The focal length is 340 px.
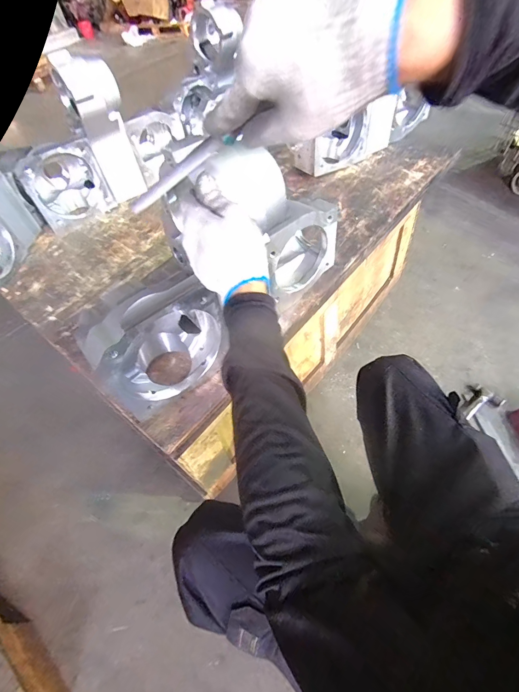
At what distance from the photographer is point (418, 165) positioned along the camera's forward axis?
0.917 m

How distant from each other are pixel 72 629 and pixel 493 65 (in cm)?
116.9

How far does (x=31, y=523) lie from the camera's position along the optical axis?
98.1cm

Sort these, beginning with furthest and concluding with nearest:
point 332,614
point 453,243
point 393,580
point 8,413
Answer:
point 453,243
point 8,413
point 393,580
point 332,614

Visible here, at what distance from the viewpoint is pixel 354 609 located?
0.217m

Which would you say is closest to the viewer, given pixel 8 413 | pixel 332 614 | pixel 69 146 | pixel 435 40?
pixel 435 40

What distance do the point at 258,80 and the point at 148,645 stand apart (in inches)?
40.91

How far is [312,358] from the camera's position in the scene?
103.9 centimetres

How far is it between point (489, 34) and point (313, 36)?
0.097 metres

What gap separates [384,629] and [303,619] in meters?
0.051

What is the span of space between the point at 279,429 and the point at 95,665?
0.890 metres

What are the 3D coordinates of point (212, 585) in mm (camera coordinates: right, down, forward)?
(-64, 325, 462)

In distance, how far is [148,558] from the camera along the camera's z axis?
880 millimetres

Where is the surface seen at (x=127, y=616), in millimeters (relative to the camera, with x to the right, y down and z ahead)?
(-315, 643, 808)

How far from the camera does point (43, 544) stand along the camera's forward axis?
935mm

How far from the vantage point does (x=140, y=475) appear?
3.304 ft

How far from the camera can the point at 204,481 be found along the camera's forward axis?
0.823 m

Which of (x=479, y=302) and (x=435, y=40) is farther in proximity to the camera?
(x=479, y=302)

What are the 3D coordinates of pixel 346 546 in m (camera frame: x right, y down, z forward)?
(0.062, 0.143, 0.242)

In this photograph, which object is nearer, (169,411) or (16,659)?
(169,411)

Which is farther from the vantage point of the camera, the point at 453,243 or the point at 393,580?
the point at 453,243

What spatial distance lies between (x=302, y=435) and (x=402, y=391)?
1.187 feet

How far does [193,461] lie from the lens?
0.757m
